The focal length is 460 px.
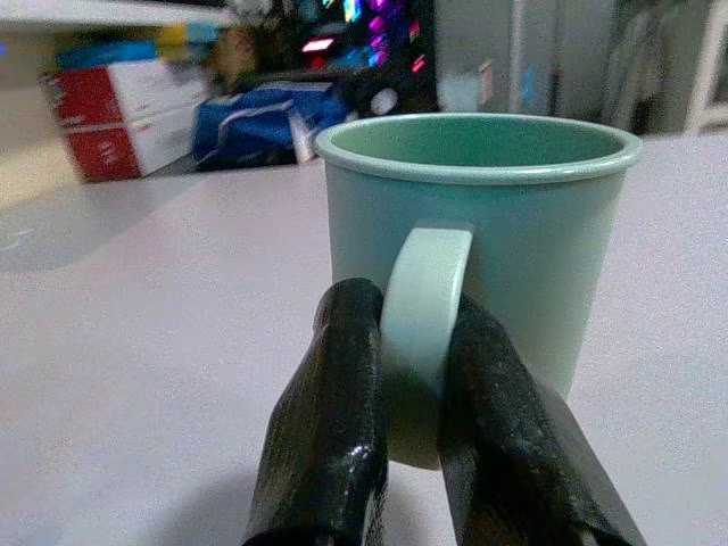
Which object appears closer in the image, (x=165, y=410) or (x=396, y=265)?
(x=396, y=265)

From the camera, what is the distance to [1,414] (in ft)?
0.937

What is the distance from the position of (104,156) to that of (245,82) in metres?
0.353

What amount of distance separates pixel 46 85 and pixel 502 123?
92.7 centimetres

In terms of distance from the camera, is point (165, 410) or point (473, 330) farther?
point (165, 410)

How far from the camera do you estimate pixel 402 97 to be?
37.98 inches

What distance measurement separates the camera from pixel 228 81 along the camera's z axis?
1.051 meters

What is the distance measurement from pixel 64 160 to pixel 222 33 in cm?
43.5

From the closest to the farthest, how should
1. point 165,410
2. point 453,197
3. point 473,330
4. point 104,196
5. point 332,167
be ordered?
point 473,330
point 453,197
point 332,167
point 165,410
point 104,196

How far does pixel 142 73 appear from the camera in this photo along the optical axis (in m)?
0.833

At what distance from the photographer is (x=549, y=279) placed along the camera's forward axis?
0.350 ft

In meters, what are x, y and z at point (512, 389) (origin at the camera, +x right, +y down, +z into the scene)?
(0.020, 0.017, 0.063)

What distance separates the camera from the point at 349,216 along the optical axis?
115 mm

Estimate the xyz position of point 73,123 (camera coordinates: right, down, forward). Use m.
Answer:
(-0.520, -0.258, 0.819)

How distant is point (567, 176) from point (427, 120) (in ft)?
0.265

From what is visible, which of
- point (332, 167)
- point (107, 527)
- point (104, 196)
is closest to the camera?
point (332, 167)

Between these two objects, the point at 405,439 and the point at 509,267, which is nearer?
the point at 405,439

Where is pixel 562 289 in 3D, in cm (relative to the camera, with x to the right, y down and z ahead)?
(4.8, 0.5, 11.1)

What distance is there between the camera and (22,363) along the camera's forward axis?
0.335 metres

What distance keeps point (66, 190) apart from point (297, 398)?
972 mm

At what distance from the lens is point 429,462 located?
0.267 feet

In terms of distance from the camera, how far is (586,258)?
4.38 inches
